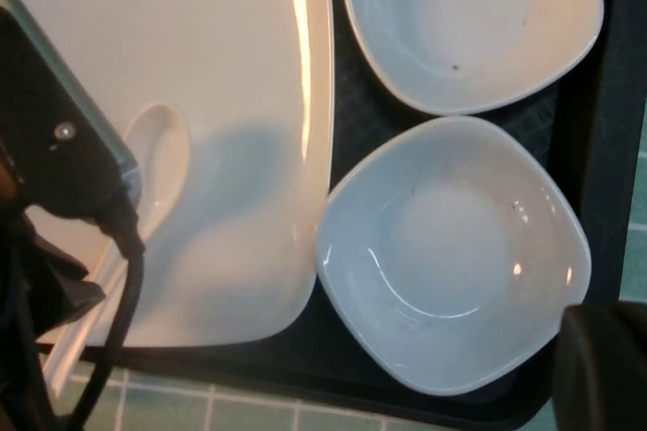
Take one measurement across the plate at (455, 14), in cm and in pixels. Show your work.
Physical size ~ 13.1 cm
Edge pixels: (348, 14), (602, 14)
Apparent size = 602 - 348 = 254 px
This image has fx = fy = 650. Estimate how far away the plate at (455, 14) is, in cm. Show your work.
Depth = focal length * physical size / apparent size = 650 * 13.1 / 254 = 33.5 cm
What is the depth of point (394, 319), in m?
0.346
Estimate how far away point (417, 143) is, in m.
0.345
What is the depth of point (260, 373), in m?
0.345
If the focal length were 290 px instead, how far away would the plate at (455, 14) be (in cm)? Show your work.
Depth = focal length * physical size / apparent size = 290 * 13.1 / 254 = 15.0 cm
